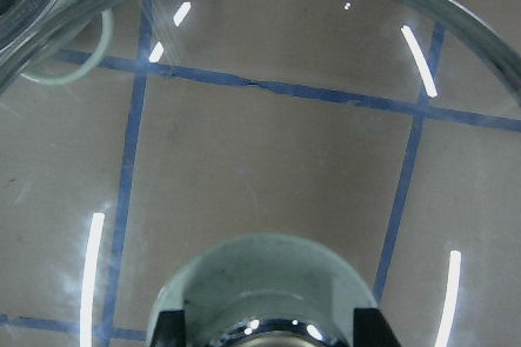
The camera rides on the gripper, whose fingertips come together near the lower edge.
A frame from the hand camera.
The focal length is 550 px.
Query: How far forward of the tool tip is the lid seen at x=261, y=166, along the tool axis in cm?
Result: 30.7 cm.
